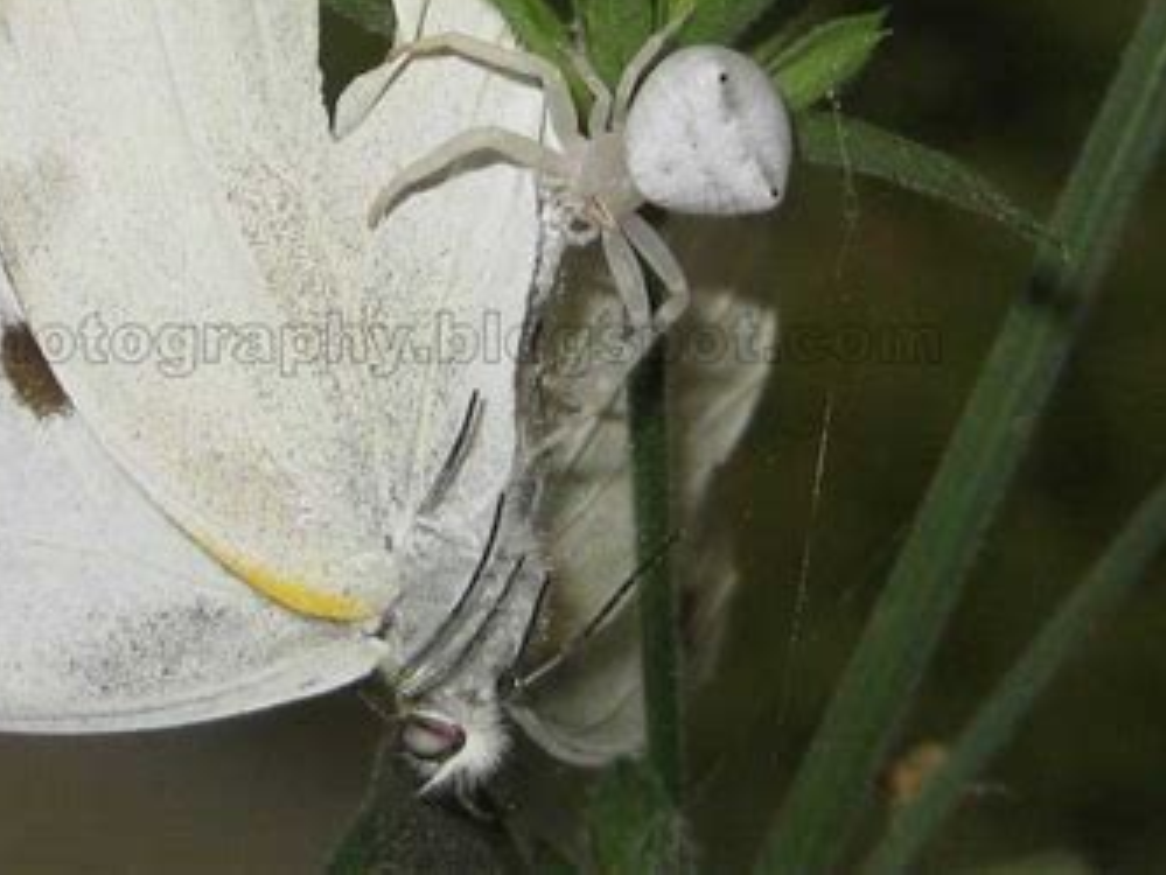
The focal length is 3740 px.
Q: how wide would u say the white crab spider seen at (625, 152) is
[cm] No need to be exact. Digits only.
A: 1
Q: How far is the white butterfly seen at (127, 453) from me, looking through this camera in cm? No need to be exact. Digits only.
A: 14
